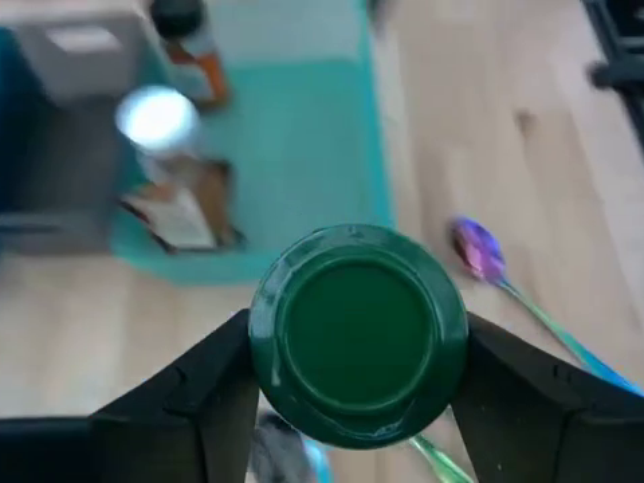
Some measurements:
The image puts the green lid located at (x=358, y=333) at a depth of 8 centimetres.
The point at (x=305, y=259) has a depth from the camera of 8 centimetres.
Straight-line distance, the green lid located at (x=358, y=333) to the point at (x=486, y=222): 29 centimetres.
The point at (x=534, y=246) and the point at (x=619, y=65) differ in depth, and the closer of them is the point at (x=534, y=246).
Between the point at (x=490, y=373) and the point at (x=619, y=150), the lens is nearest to the point at (x=490, y=373).
